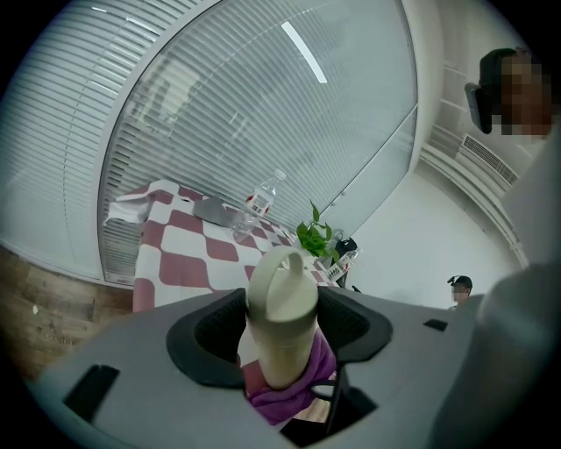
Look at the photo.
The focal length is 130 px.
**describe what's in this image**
A wrist-camera view of a gripper at a cream bottle with a loop on its lid, with a purple cloth, a checked tablecloth, a clear plastic bottle, a green plant and window blinds beyond, and people at the right.

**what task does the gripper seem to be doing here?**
Picking up or placing a cream bottle

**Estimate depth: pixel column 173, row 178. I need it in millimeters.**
358 millimeters

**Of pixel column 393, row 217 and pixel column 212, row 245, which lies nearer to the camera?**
pixel column 212, row 245

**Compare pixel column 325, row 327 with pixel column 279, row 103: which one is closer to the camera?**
pixel column 325, row 327

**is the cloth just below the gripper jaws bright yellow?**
No, it's purple

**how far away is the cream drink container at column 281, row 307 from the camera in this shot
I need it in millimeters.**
78 millimeters

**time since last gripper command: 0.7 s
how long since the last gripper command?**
0.7 s

